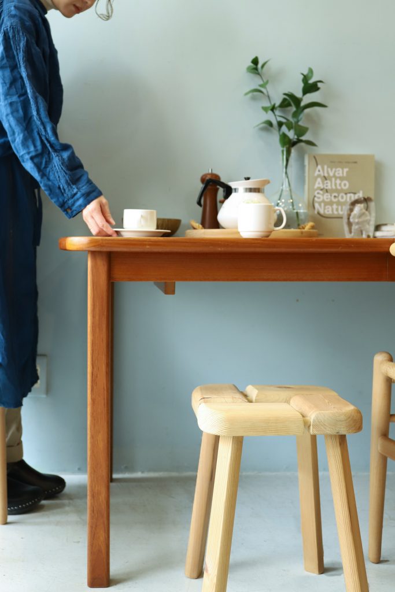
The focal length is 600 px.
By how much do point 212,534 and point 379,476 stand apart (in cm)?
51

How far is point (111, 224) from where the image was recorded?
1.34m

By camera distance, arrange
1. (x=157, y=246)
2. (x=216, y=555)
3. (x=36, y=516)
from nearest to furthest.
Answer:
(x=216, y=555) → (x=157, y=246) → (x=36, y=516)

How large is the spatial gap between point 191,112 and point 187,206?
291 millimetres

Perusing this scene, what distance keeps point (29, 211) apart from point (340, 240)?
2.66 feet

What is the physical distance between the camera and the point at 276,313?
75.1 inches

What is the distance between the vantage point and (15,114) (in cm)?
134

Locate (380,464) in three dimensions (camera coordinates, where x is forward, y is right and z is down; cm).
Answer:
(131, 40, 37)

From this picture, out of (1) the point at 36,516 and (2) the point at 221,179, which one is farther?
(2) the point at 221,179

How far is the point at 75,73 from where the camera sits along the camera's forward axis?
5.98 ft

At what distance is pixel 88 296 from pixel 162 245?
7.4 inches

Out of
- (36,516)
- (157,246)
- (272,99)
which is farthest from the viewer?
(272,99)

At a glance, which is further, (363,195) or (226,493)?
(363,195)

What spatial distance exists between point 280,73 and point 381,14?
373mm

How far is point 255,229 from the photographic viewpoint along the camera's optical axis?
4.03ft

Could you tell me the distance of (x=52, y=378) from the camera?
188 centimetres

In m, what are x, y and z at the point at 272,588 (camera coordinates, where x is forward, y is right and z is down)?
(1.22, 0.15, 0.60)

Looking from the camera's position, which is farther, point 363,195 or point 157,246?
point 363,195

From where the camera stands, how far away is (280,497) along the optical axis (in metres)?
1.72

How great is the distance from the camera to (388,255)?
4.17 ft

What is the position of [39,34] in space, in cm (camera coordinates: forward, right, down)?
(150, -40, -65)

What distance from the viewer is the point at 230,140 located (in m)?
1.87

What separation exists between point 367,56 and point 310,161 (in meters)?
0.38
